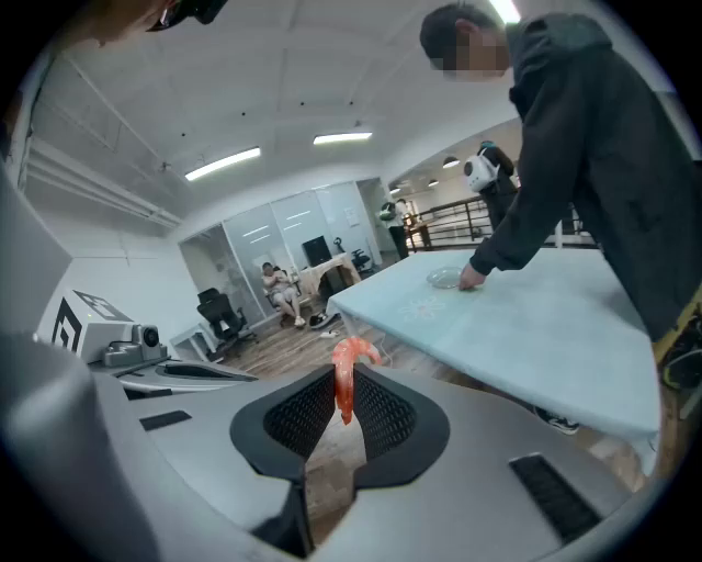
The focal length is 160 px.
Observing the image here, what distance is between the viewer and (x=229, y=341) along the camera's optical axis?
7.562 ft

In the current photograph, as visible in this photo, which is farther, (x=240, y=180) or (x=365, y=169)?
(x=365, y=169)

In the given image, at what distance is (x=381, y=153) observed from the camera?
11.704ft

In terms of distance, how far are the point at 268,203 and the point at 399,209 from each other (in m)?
2.60

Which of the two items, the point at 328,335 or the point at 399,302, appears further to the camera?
the point at 328,335

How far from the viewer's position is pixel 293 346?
2.11 metres

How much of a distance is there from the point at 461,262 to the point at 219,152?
3.91 metres

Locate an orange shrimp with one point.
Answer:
(348,372)

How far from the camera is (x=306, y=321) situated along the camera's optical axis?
8.888 ft

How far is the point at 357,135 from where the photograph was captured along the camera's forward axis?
240.1 cm

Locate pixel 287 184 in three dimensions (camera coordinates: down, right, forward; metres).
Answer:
(-2.004, -1.299, 3.078)

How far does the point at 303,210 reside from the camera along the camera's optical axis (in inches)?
130.75

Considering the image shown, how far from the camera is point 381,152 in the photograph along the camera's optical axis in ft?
11.65

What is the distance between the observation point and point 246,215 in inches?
114.85

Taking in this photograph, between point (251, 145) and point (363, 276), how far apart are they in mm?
3511

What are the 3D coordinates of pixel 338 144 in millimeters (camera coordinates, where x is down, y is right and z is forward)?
(-3124, -267, 3174)

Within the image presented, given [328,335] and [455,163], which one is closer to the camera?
[328,335]

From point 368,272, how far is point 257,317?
2.64 meters
